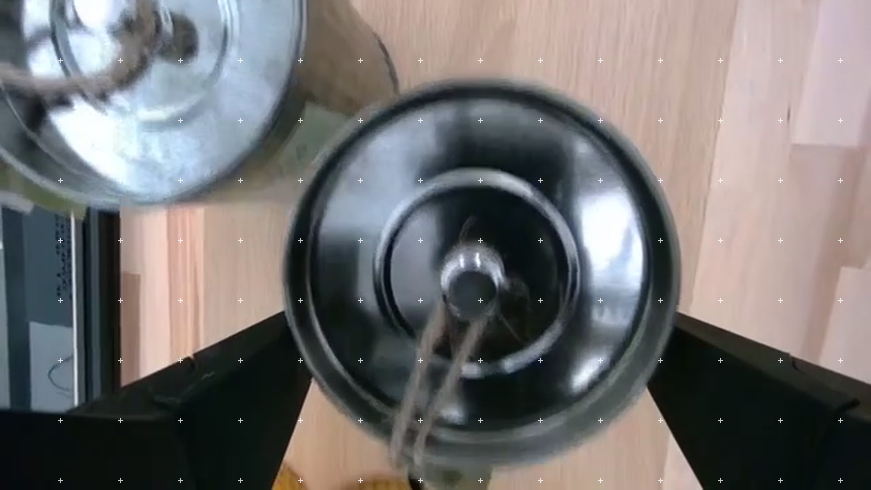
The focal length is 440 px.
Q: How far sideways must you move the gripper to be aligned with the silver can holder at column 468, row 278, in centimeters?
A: 0.5 centimeters to the left.
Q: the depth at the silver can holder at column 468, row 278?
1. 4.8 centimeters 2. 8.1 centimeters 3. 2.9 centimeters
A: 2. 8.1 centimeters
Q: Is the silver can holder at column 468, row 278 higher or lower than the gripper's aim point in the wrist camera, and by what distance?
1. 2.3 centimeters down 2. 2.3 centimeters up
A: 2. 2.3 centimeters up
